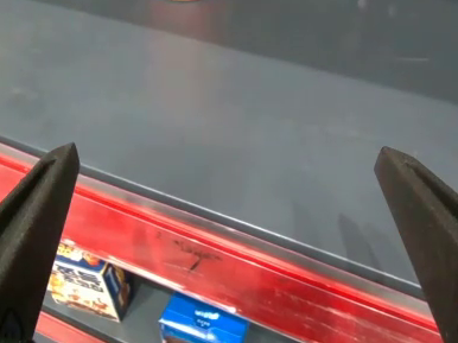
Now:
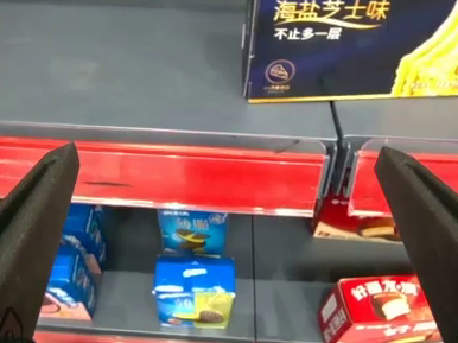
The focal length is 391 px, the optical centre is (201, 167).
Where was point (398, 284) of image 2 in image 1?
out of view
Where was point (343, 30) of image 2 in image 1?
out of view
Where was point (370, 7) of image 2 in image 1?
out of view
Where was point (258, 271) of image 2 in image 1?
out of view
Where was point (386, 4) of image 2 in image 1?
out of view
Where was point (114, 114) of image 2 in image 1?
out of view
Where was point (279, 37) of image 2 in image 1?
out of view
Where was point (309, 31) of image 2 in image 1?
out of view
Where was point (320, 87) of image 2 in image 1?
out of view
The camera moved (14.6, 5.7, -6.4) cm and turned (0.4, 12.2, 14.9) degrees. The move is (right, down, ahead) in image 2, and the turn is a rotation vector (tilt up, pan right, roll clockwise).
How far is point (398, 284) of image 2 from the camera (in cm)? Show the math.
Same point in image 1: out of view, so can't triangulate
Depth by eye: about 47.4 cm
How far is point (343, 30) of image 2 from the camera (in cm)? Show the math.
Same point in image 1: out of view, so can't triangulate
Depth by eye: about 20.9 cm
